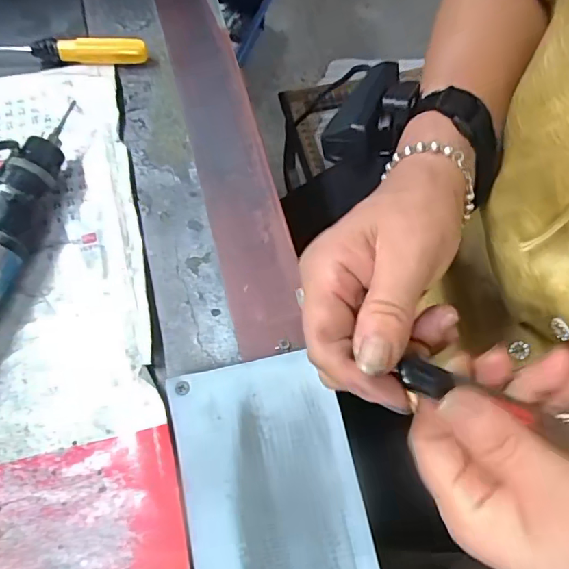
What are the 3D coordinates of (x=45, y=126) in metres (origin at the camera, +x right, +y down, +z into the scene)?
(-0.169, -0.111, 0.358)

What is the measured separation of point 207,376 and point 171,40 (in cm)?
26.4

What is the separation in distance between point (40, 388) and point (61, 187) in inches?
5.42

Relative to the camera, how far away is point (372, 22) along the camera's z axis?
124.1 centimetres

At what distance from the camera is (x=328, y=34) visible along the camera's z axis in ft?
4.04

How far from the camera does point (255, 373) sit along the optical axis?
0.920 feet

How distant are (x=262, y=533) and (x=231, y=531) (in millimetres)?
17

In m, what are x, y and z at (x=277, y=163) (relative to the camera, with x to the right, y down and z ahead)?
(-0.015, -0.280, 1.161)

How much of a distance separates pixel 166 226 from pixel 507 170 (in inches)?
8.26

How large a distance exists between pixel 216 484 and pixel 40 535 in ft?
0.32

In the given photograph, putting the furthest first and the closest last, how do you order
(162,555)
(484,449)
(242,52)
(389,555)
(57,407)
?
(242,52), (389,555), (57,407), (162,555), (484,449)

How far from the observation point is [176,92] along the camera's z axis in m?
0.37

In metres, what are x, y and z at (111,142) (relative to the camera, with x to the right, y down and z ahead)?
(-0.120, -0.099, 0.352)

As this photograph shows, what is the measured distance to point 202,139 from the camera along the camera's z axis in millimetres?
353

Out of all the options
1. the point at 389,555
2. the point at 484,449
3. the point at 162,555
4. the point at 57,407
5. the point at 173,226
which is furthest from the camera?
the point at 389,555

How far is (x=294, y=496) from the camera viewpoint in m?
0.26

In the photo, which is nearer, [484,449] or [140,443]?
[484,449]

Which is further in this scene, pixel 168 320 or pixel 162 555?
pixel 168 320

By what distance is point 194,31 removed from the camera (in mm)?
390

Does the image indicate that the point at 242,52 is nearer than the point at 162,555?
No

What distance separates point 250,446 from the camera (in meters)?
0.27

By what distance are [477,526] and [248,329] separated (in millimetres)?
166

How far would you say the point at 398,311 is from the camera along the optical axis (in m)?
0.20
